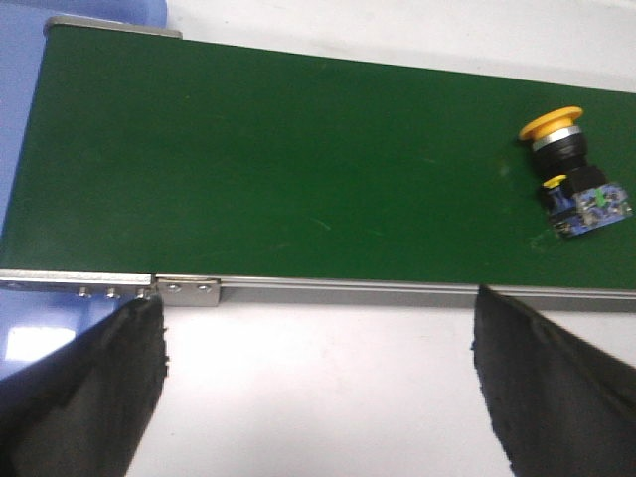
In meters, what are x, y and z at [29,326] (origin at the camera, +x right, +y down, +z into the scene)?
(-0.172, 0.065, 0.292)

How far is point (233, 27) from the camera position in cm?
39.4

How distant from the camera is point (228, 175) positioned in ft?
0.920

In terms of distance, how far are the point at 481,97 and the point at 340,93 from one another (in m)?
0.100

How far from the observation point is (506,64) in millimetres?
435

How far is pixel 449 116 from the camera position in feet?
1.072

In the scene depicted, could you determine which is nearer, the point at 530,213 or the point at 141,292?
the point at 141,292

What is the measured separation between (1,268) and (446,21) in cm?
38.9

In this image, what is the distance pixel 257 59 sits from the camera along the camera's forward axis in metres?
0.311

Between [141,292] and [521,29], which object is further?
[521,29]

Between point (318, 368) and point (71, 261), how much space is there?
15.9 centimetres

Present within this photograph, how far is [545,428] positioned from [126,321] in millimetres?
75

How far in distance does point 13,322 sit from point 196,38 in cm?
23.9

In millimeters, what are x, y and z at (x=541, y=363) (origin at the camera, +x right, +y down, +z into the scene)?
(38, 25, 85)

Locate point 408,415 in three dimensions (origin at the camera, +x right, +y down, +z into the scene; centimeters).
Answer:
(5.8, 12.7, 31.3)

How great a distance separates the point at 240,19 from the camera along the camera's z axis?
0.398 m

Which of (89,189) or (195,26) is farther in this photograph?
(195,26)

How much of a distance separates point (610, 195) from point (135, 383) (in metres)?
0.298

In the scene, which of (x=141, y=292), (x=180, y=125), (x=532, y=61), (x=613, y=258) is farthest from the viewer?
(x=532, y=61)

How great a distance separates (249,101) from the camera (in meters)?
0.300

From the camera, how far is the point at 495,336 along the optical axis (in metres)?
0.100

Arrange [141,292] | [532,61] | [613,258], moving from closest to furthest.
[141,292]
[613,258]
[532,61]

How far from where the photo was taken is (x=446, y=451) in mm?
310
